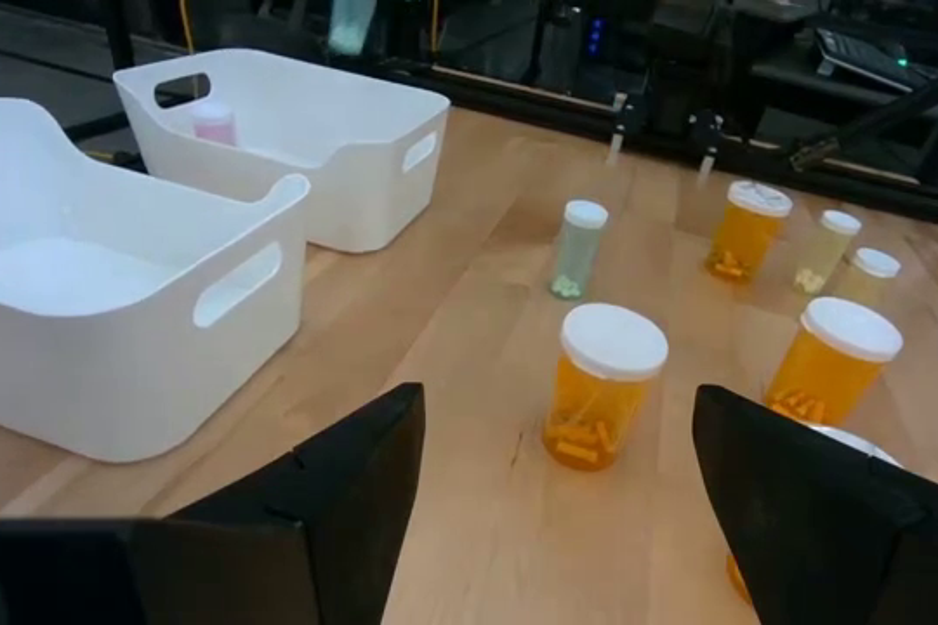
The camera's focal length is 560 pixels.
Lining my fingers up with the small pinkish bottle at (214,118) takes a sideways move of two hundred seven millimetres left.
In the eye-in-hand camera, the up/down gap between the gripper's aim and the small pinkish bottle at (214,118) is fifty-three millimetres up.
Depth-wise, along the approach, the small pinkish bottle at (214,118) lies in front of the fingers by three hundred millimetres.
